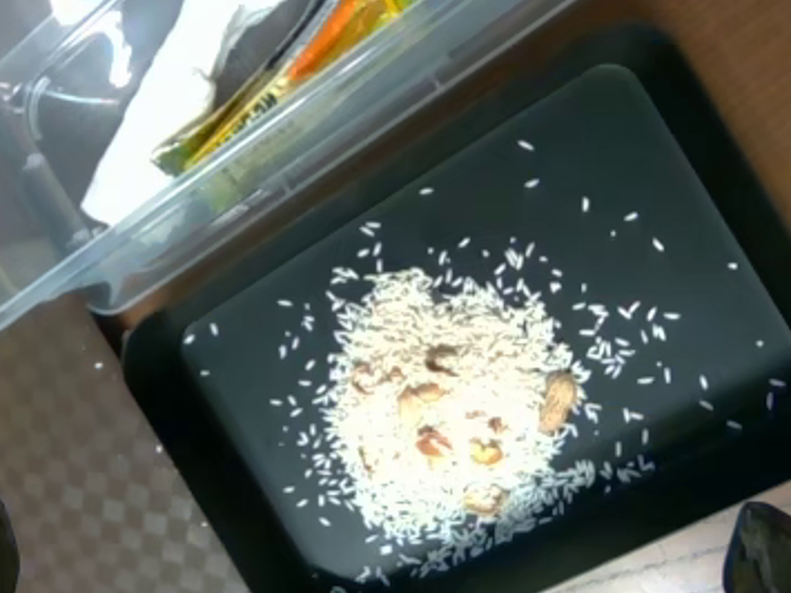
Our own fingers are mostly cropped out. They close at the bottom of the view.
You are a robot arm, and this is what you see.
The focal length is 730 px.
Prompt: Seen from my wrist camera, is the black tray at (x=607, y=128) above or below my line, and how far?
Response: Up: 0.011 metres.

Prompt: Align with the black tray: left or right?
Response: Right.

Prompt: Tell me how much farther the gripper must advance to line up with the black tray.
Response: 0.237 metres.

